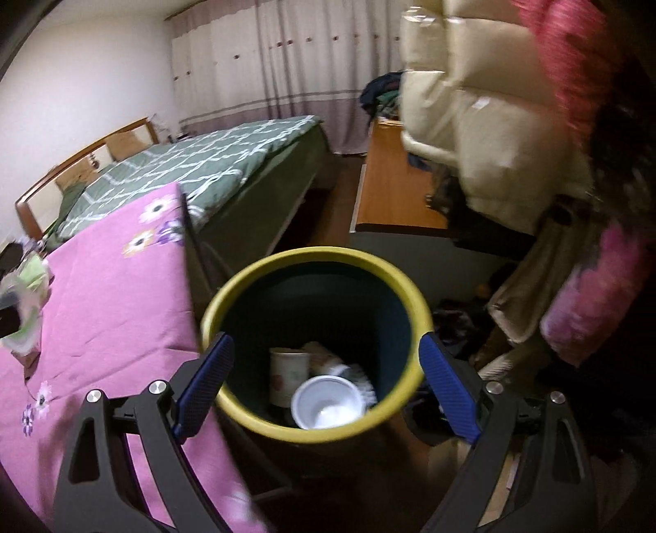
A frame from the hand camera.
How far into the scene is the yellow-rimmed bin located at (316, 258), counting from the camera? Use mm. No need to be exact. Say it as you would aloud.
Three hundred twenty-three millimetres

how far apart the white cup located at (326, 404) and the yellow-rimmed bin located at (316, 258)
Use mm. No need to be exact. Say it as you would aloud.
Two hundred three millimetres

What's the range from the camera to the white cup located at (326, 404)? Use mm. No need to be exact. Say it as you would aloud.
Three hundred eighteen millimetres

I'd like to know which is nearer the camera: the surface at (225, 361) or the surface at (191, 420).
The surface at (191, 420)

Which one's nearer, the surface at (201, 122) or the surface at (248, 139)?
The surface at (248, 139)

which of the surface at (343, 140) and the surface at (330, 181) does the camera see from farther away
The surface at (343, 140)

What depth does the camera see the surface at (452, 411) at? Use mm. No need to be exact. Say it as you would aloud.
Seventy millimetres

